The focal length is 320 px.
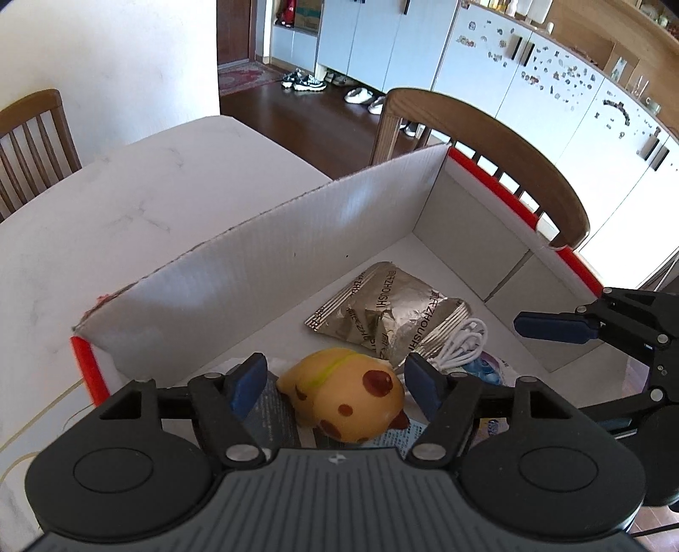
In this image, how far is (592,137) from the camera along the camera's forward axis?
3.391ft

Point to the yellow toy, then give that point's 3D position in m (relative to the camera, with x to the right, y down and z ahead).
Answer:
[346, 401], at (0.004, 0.053, 0.137)

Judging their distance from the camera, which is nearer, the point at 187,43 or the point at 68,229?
the point at 68,229

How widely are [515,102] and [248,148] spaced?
1.549 m

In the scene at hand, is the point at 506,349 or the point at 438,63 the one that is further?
the point at 438,63

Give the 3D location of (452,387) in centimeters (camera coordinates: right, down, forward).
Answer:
(3.8, 3.4, 9.7)

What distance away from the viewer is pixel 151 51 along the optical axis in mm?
664

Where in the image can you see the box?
(263,271)

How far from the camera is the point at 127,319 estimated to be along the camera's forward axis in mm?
125

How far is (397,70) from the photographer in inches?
63.85

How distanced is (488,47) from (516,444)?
180.4cm

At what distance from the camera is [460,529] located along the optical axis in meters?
0.037

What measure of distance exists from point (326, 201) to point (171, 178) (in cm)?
23.9

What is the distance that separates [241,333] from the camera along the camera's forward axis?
0.216 m

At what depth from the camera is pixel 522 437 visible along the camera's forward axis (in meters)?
0.058

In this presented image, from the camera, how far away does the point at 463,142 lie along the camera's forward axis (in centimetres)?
50.9

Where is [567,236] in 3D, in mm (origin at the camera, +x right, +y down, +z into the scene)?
(385, -79, 425)

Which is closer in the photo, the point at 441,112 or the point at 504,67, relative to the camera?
the point at 441,112

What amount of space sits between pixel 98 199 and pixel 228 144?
0.177 metres
